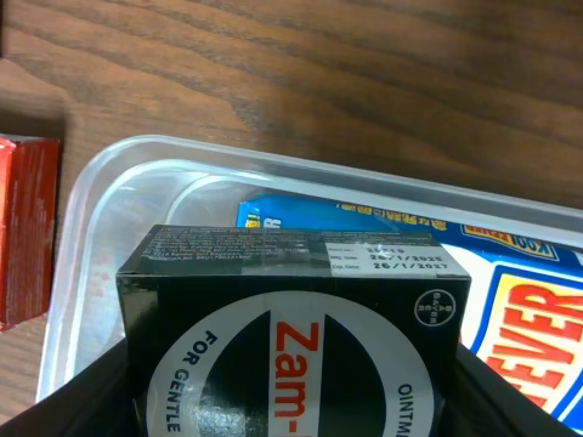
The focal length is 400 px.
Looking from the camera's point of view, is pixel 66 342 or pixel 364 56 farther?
pixel 66 342

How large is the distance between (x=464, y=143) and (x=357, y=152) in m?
0.045

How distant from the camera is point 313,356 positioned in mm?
71

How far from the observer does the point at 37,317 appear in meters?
0.199

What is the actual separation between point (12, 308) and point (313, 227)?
0.453 ft

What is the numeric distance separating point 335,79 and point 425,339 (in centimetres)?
12.9

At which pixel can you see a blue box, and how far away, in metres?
[571,308], 0.133 metres

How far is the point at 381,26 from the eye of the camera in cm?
16.6

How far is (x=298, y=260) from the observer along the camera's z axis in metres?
0.073

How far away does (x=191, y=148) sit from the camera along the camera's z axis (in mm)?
181

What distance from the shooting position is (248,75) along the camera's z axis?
0.175 meters

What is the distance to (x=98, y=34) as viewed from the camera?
183 mm

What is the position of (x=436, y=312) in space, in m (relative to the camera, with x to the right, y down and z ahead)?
(0.026, 0.017, 0.070)

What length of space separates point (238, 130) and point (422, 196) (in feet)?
0.281

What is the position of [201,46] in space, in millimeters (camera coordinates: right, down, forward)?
(-41, -78, 177)

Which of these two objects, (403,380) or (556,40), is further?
(556,40)

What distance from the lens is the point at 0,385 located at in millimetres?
205

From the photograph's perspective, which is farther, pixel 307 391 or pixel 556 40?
pixel 556 40

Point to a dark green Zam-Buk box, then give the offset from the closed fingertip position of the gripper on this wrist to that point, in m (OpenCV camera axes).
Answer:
(292,328), offset (0.000, -0.015, -0.025)
